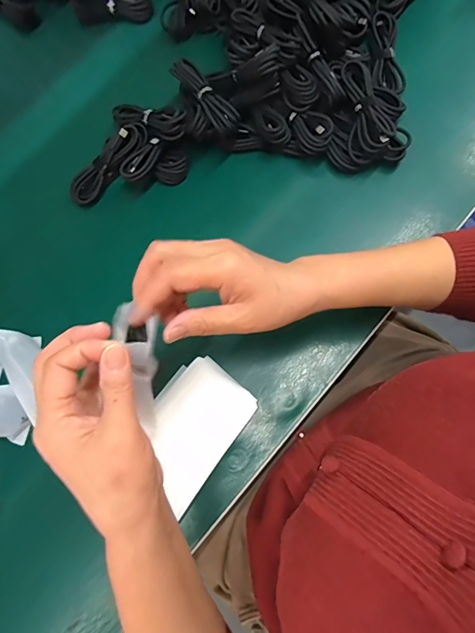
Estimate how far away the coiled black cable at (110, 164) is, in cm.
45.9
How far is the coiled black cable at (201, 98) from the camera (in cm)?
44.0
